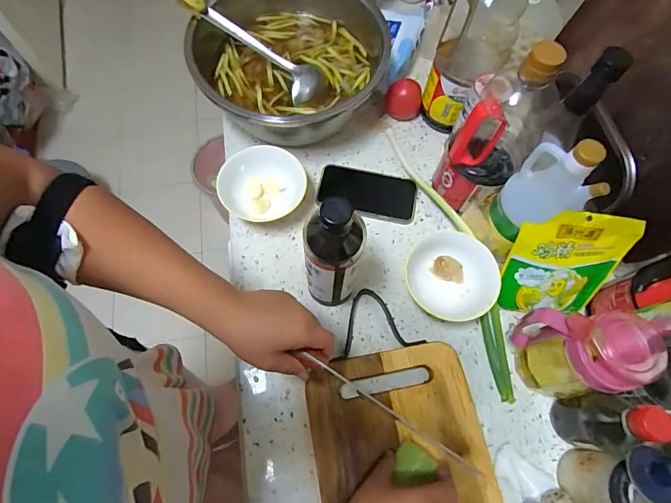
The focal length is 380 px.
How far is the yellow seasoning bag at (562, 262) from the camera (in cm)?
48.8
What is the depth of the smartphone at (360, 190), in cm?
59.8
